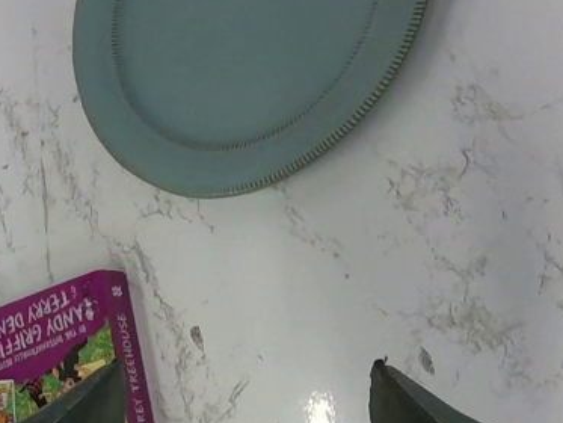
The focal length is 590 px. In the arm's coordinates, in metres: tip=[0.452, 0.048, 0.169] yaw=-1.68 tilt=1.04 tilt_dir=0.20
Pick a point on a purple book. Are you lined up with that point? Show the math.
Purple book: pixel (33, 348)
Going straight down, the gripper lands at: (395, 368)
Gap right in the picture ≈ -0.216 m
Gap up in the picture ≈ 0.014 m
Picture right, in the arm's axes = (cos(yaw), sin(yaw)) = (cos(-1.68), sin(-1.68)) = (-0.109, -0.994)
Picture up, in the arm's axes = (-sin(yaw), cos(yaw)) = (0.994, -0.109)
Move = gap right · picture right + gap up · picture up = -0.216 · (-0.109, -0.994) + 0.014 · (0.994, -0.109) = (0.037, 0.213) m
Target = tip + move = (0.452, 0.048) + (0.037, 0.213) = (0.489, 0.261) m
Distance to move = √(0.037² + 0.213²) = 0.216 m
Lined up (within 0.02 m)? 0.216 ≥ 0.02, so no
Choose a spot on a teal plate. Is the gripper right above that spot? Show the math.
Teal plate: pixel (231, 53)
Going straight down, the gripper lands at: (395, 368)
Gap right in the picture ≈ -0.078 m
Gap up in the picture ≈ 0.171 m
Picture right, in the arm's axes = (cos(yaw), sin(yaw)) = (cos(-1.68), sin(-1.68)) = (-0.109, -0.994)
Picture up, in the arm's axes = (-sin(yaw), cos(yaw)) = (0.994, -0.109)
Move = gap right · picture right + gap up · picture up = -0.078 · (-0.109, -0.994) + 0.171 · (0.994, -0.109) = (0.178, 0.059) m
Target = tip + move = (0.452, 0.048) + (0.178, 0.059) = (0.630, 0.107) m
Distance to move = √(0.178² + 0.059²) = 0.188 m
Lined up (within 0.02 m)? 0.188 ≥ 0.02, so no
